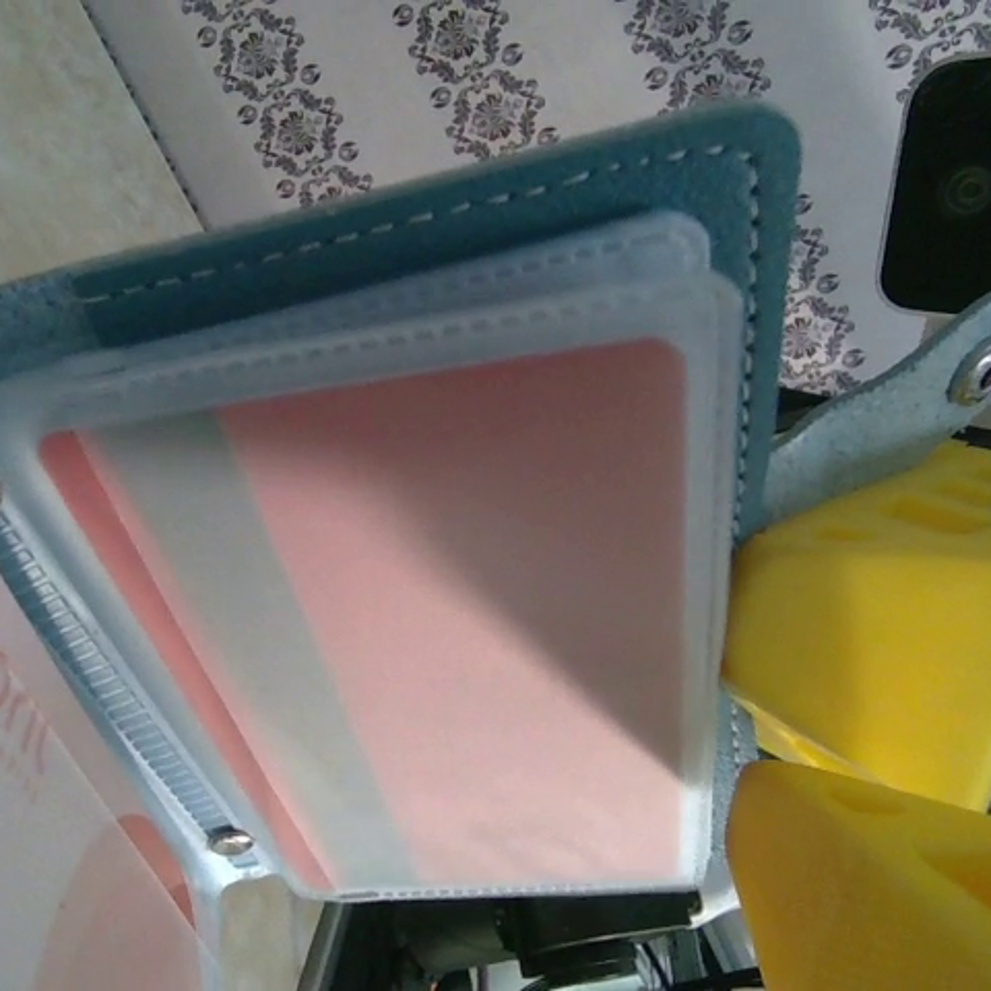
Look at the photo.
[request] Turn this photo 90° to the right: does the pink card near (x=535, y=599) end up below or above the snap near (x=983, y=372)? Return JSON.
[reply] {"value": "above"}
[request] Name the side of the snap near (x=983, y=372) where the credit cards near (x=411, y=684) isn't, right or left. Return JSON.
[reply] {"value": "right"}
